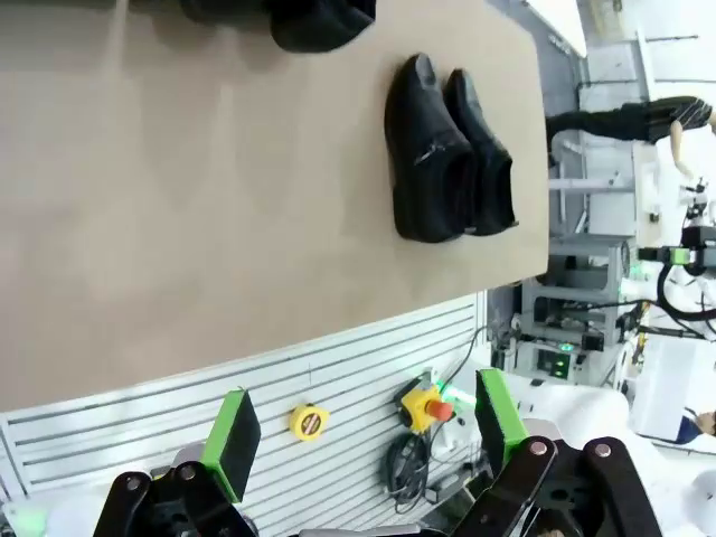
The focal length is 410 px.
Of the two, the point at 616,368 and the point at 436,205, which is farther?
the point at 616,368

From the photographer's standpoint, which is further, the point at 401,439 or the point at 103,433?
the point at 401,439

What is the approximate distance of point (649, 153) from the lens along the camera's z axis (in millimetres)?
1913

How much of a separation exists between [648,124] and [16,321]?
3117mm

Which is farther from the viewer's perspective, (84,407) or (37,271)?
(84,407)

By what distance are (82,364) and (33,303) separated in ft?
0.238

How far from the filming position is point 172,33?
0.325m

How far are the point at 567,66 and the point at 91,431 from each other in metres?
4.475

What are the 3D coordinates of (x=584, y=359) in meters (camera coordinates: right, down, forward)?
(1.552, 0.583, 2.498)

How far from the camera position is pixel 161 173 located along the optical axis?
13.53 inches

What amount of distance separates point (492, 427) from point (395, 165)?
46.2cm

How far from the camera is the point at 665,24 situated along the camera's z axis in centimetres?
265.4

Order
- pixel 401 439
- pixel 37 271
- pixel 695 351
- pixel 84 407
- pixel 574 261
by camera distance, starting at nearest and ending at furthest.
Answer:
1. pixel 37 271
2. pixel 84 407
3. pixel 401 439
4. pixel 695 351
5. pixel 574 261

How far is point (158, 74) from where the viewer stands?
0.324 m

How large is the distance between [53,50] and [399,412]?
0.823m

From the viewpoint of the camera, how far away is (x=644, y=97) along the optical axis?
9.750 feet

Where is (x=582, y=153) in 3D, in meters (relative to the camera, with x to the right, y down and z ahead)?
(2.207, -1.215, 3.528)

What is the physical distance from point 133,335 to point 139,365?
0.100 feet

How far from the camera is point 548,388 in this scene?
2.462ft

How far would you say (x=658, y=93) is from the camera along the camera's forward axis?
290.7 cm

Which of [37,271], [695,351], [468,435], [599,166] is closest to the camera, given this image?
[37,271]

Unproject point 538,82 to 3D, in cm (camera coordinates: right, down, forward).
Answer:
(42.6, -46.4, 83.8)

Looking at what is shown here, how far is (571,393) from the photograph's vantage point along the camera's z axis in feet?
2.388
